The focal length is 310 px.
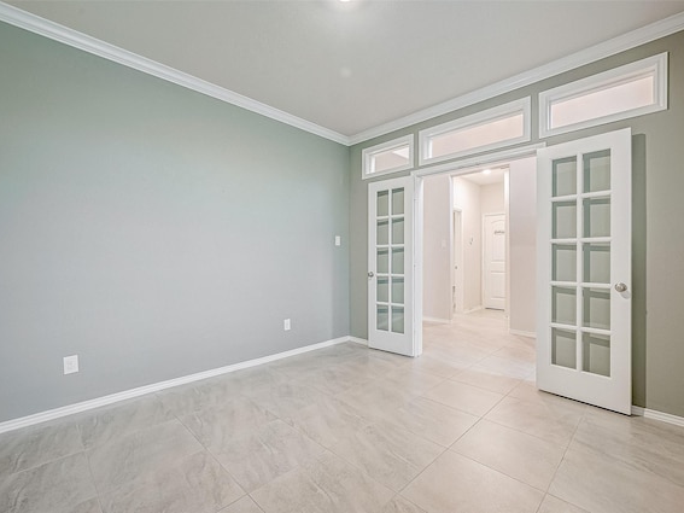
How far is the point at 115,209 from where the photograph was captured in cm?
254

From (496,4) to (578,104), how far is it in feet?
4.13

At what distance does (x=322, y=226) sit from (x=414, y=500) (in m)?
3.14

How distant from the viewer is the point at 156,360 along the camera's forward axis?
2.77m

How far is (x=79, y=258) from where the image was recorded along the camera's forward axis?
2379 mm

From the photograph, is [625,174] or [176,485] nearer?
[176,485]

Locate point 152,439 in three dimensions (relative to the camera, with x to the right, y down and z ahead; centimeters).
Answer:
(-125, 120, 204)

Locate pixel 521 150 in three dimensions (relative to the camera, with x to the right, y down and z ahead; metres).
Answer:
(1.67, -0.99, 2.96)

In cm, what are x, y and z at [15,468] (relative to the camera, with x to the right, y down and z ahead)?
(-186, 121, 175)

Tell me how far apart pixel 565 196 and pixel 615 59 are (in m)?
1.08

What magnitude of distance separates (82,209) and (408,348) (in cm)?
345

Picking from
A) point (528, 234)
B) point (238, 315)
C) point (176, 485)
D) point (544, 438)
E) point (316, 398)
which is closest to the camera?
point (176, 485)

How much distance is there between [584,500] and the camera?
61.1 inches

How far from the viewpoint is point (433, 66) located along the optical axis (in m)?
2.79

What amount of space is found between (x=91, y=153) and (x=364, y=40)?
2.32 meters

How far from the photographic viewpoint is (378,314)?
4127mm

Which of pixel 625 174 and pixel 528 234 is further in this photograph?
pixel 528 234

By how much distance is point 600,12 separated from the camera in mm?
2175

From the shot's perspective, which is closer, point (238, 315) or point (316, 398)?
point (316, 398)

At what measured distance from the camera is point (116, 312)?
2551 millimetres

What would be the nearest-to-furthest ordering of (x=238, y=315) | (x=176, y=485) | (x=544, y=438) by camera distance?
(x=176, y=485)
(x=544, y=438)
(x=238, y=315)

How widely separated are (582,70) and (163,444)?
4217 millimetres

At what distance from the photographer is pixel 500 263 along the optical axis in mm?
7298
